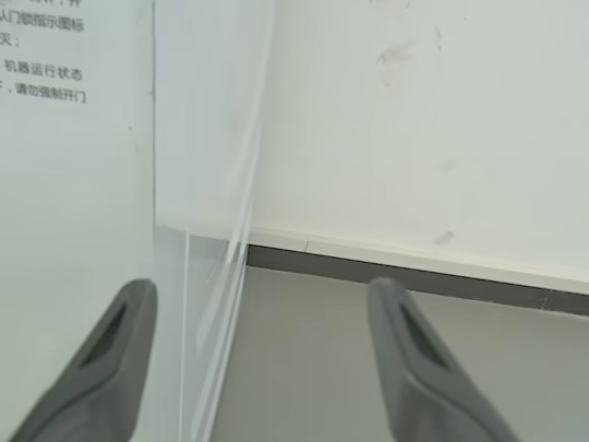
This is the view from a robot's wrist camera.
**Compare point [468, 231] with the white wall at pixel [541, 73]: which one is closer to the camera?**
the white wall at pixel [541, 73]

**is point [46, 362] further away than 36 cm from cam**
no

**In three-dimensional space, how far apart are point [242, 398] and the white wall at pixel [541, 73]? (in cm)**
58.5 cm

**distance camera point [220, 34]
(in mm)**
273 mm

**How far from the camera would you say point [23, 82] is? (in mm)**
163 mm

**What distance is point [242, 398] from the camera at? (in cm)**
67.9 cm

